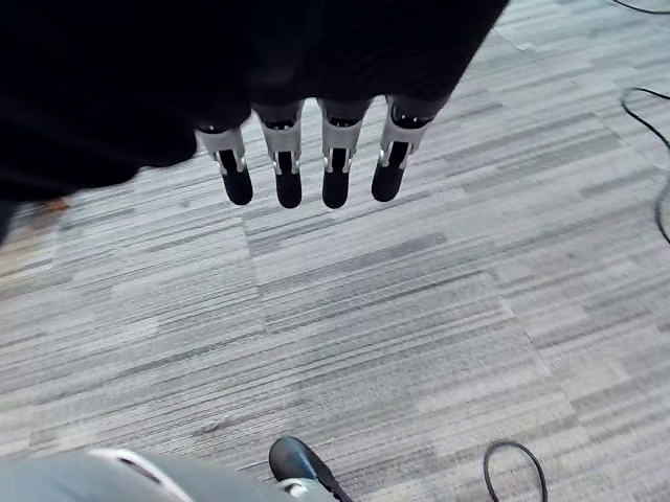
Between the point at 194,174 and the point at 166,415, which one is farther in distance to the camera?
the point at 194,174

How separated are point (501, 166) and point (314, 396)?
2.053ft

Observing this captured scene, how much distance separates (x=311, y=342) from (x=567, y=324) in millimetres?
424

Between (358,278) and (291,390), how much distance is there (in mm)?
231

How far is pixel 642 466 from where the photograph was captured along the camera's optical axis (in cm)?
43.6

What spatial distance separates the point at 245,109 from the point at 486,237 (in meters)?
0.65

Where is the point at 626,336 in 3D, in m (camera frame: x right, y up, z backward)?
(0.475, -0.106, -0.521)

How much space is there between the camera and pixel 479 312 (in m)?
0.56

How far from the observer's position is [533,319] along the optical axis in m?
0.55

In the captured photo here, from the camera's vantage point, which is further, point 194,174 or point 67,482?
point 194,174

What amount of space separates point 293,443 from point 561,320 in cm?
46.9

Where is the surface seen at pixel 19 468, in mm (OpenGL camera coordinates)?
(-153, -99, -161)

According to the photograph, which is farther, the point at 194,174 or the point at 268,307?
the point at 194,174

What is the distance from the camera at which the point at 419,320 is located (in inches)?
22.28

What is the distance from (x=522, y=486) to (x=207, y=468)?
1.434ft

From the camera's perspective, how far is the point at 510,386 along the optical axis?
1.646 ft

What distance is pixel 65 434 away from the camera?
20.98 inches

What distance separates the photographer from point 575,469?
444 millimetres

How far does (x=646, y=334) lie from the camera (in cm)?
52.0

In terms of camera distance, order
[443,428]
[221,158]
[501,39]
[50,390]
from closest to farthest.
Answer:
[221,158], [443,428], [50,390], [501,39]

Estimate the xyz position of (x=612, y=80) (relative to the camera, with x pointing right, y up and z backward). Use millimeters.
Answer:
(729, 486, -831)

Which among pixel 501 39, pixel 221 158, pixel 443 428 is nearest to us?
pixel 221 158

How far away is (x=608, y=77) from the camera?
2.744ft
